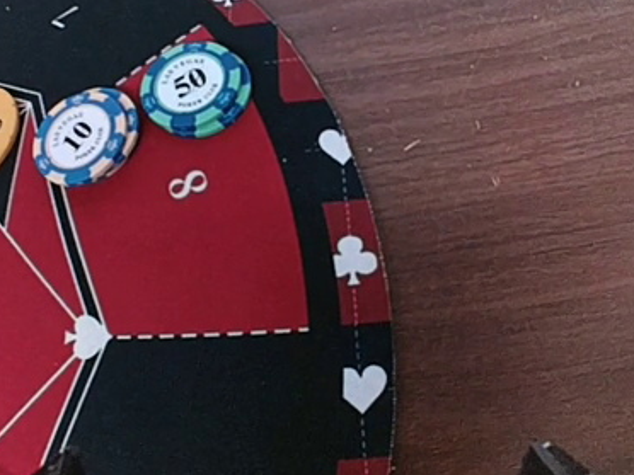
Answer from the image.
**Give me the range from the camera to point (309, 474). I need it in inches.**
6.5 inches.

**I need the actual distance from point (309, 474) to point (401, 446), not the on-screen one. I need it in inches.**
1.1 inches.

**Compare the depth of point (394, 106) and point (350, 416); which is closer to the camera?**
Point (350, 416).

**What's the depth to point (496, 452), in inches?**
6.4 inches.

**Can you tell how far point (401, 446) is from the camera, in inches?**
6.6 inches.

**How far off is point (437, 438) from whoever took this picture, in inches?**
6.6 inches.

